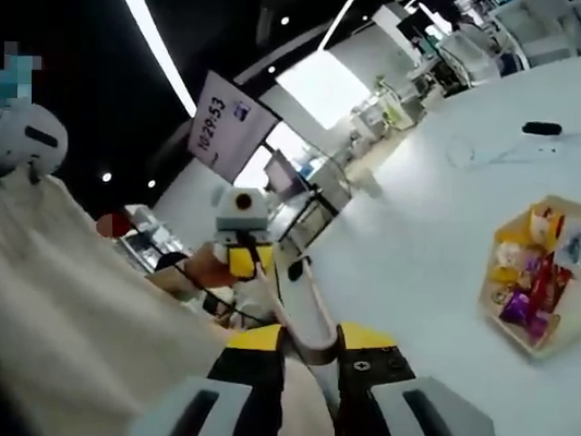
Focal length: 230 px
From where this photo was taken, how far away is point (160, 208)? 156.6 in
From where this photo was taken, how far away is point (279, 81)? 160.4 in
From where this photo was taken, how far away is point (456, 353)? 8.0 in
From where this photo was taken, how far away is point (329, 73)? 159.6 in
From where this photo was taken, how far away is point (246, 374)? 2.6 in
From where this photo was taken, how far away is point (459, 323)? 9.3 in
